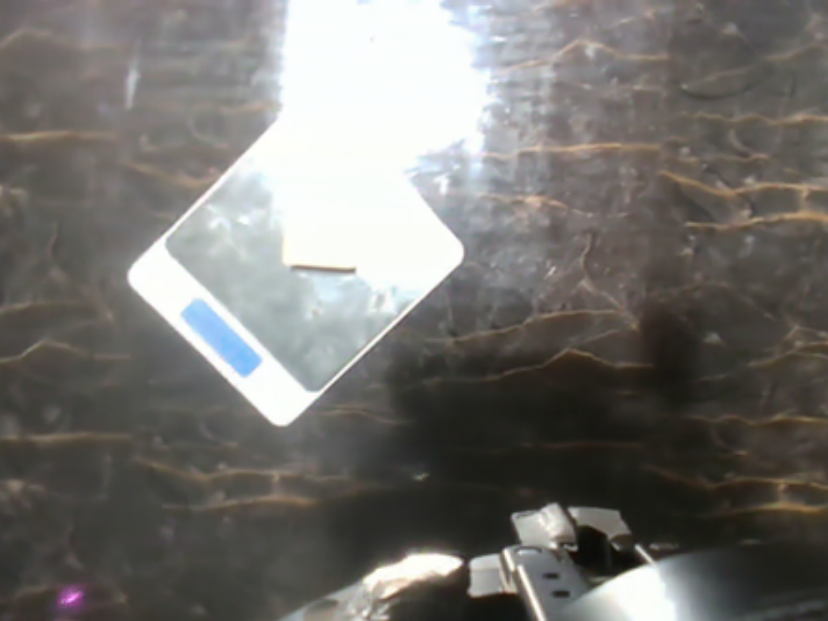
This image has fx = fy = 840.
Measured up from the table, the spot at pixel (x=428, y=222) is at 0.0 in.
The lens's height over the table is 16.3 in.
